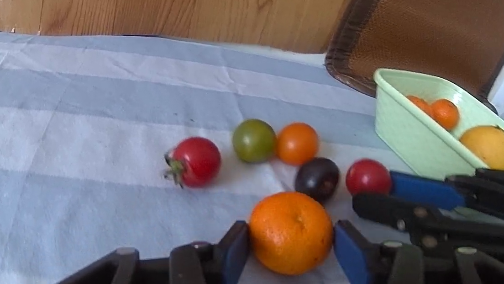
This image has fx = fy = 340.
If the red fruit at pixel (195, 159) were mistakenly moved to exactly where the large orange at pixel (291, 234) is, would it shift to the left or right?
Right.
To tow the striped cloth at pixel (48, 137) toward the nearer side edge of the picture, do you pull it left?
Yes.
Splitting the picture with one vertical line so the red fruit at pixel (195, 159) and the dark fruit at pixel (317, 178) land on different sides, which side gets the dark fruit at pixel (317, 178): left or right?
Right.
